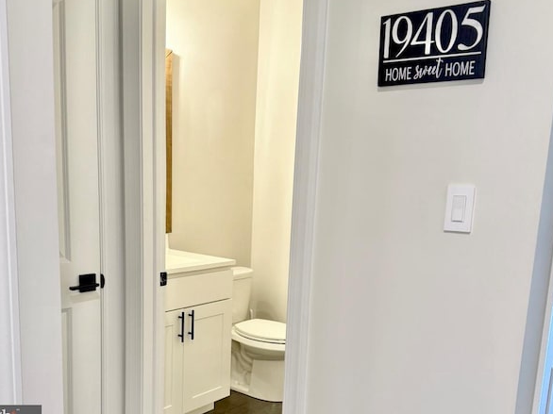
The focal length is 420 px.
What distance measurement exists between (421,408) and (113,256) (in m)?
1.23

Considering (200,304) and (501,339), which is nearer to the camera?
(501,339)

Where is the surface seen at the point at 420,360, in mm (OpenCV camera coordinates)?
(398, 426, 1171)

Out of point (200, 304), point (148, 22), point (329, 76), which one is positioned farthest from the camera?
point (200, 304)

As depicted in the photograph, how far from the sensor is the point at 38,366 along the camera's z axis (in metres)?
0.77

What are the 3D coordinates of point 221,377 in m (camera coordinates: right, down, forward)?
(-0.31, 0.94, 2.32)

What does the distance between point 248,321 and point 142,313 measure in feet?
3.77

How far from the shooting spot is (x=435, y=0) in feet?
3.54

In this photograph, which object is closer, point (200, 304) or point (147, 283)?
point (147, 283)

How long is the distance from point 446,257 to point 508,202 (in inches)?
8.1

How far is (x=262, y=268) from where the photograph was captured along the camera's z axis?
3000 mm

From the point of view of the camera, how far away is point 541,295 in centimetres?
104

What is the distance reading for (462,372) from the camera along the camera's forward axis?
1.12 metres

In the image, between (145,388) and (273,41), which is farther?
(273,41)

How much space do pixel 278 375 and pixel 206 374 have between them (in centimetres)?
52

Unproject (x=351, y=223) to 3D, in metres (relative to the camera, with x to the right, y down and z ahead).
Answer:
(0.22, 0.05, 1.24)

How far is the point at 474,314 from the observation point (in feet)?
3.58

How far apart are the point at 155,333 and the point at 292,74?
6.04 ft

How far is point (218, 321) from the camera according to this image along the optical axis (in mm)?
2262

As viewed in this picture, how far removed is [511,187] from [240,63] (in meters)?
2.20

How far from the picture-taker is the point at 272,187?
116 inches

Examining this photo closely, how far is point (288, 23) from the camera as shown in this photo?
9.06 ft

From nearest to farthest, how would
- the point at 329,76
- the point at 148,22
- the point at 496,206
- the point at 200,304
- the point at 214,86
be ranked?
the point at 496,206 < the point at 329,76 < the point at 148,22 < the point at 200,304 < the point at 214,86
